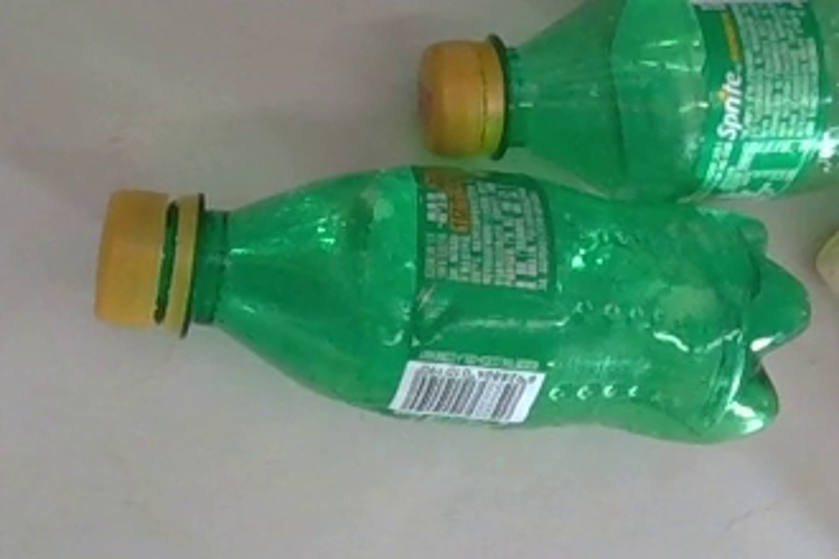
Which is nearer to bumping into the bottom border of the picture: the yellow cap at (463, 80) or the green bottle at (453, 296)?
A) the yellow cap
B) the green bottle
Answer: B
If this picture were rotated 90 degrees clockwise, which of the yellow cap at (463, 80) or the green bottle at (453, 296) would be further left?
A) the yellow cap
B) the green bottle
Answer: B
